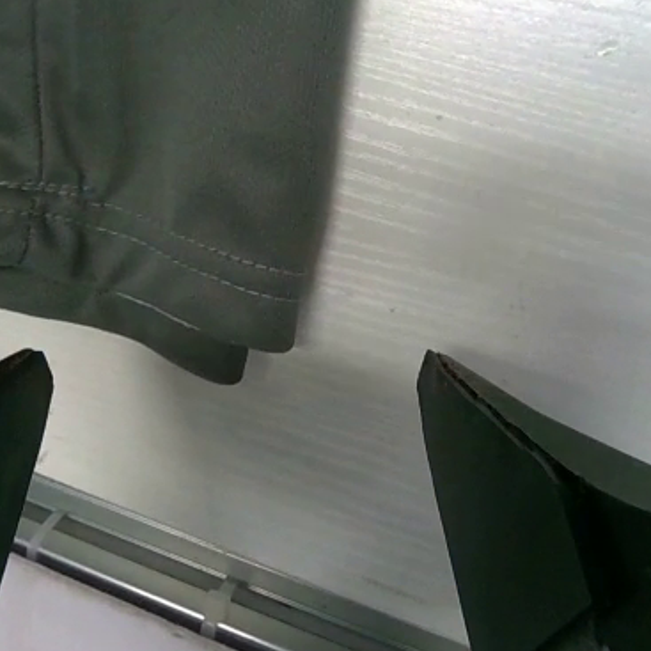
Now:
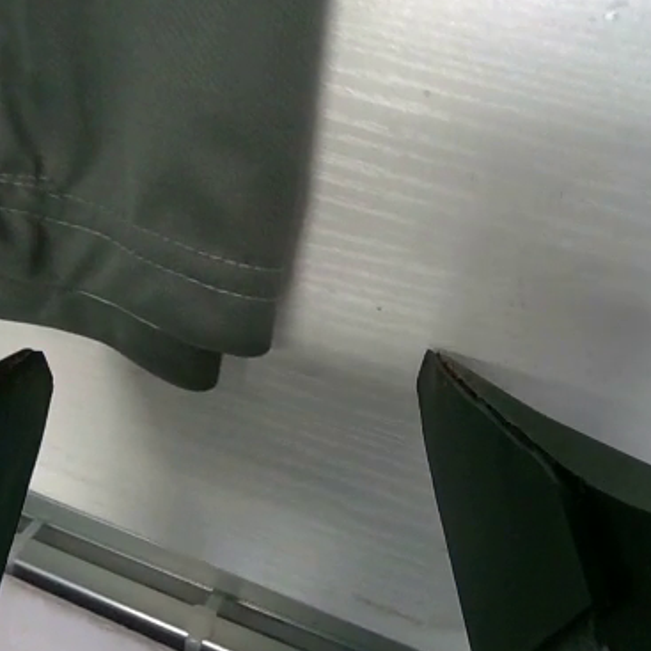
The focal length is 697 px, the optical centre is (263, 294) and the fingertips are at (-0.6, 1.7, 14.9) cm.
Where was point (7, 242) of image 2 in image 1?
[53, 246]
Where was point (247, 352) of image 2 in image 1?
[273, 348]
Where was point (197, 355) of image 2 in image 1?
[229, 351]
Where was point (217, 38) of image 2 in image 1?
[251, 65]
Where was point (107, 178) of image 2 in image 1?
[145, 189]
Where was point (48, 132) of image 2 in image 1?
[91, 146]
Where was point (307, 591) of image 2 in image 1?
[318, 574]
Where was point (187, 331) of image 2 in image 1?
[218, 329]
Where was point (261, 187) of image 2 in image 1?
[290, 199]
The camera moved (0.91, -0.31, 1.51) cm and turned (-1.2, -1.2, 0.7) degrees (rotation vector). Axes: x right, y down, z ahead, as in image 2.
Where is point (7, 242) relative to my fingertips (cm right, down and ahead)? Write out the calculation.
Match in image 1: (53, 246)
Lens distortion: small
With the camera's turn undone = (53, 246) rotated by (1.2, 1.2, -0.7) degrees = (68, 234)
Disparity in x = 68 - 7 = 61 px
Pixels from centre = 68 - 263 = -195 px
Depth = (focal length × move right - pixels from centre × move ahead) / disparity = (697 × 0.91 - (-195) × 1.51) / 61 = (634.27 - (-294.45)) / 61 = 928.72 / 61 = 15.2 cm
Right of the camera = (x - centre x) × depth / focal length = (7 - 263) × 15.2 / 697 = -5.6 cm
Down from the camera = (y - centre y) × depth / focal length = (242 - 294) × 15.2 / 697 = -1.1 cm
From the fingertips = (right, down, depth) - fingertips = (-5.6, -1.1, 15.2) - (-0.6, 1.7, 14.9) = (-5.0, -2.8, 0.3) cm
Would closing now pinch that exact spot? no
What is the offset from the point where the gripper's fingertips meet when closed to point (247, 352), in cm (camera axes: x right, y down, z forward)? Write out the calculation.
Match in image 1: (273, 348)
Lens distortion: small
With the camera's turn undone = (273, 348) rotated by (1.2, 1.2, -0.7) degrees = (288, 333)
Disparity in x = 288 - 247 = 41 px
Pixels from centre = 288 - 263 = 25 px
Depth = (focal length × move right - pixels from centre × move ahead) / disparity = (697 × 0.91 - 25 × 1.51) / 41 = (634.27 - 37.75) / 41 = 596.52 / 41 = 14.5 cm
Right of the camera = (x - centre x) × depth / focal length = (247 - 263) × 14.5 / 697 = -0.3 cm
Down from the camera = (y - centre y) × depth / focal length = (352 - 294) × 14.5 / 697 = 1.2 cm
From the fingertips = (right, down, depth) - fingertips = (-0.3, 1.2, 14.5) - (-0.6, 1.7, 14.9) = (0.3, -0.5, -0.4) cm
Would closing now pinch that exact spot? yes
